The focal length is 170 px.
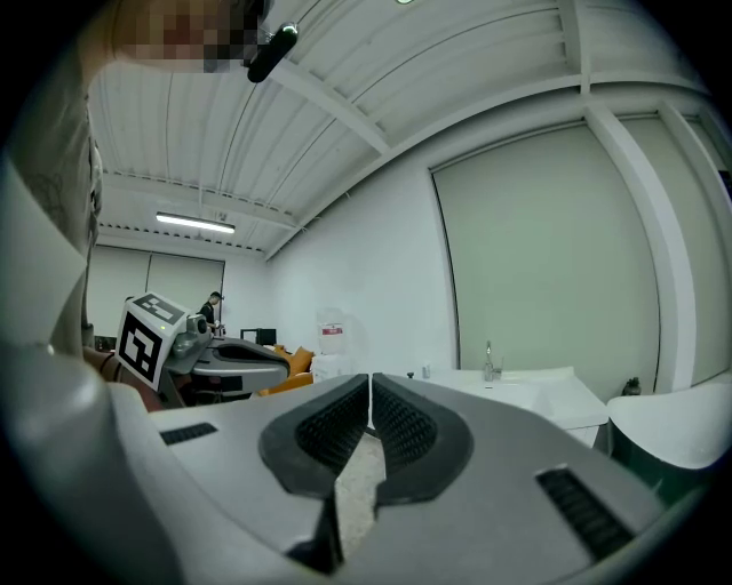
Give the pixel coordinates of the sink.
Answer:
(536, 389)

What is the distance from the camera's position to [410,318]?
132.7 centimetres

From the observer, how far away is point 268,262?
161.26 inches

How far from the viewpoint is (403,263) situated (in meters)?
1.421

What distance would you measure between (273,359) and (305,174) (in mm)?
2299

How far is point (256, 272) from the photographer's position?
3865mm

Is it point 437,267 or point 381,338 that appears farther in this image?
point 381,338

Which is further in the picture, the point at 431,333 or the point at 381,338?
the point at 381,338

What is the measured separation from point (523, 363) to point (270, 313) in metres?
4.363

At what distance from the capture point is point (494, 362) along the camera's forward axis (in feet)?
3.252

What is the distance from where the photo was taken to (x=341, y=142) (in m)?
1.433

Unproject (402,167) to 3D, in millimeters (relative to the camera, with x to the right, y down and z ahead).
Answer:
(341, -1246, 1517)

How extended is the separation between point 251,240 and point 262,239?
0.298 metres

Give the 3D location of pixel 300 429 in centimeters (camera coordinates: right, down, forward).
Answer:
(-2.6, 5.3, 5.3)

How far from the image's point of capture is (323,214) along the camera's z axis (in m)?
2.450

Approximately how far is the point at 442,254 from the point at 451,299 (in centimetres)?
34.6

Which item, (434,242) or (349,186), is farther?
(349,186)

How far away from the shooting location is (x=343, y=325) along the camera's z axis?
6.084 feet
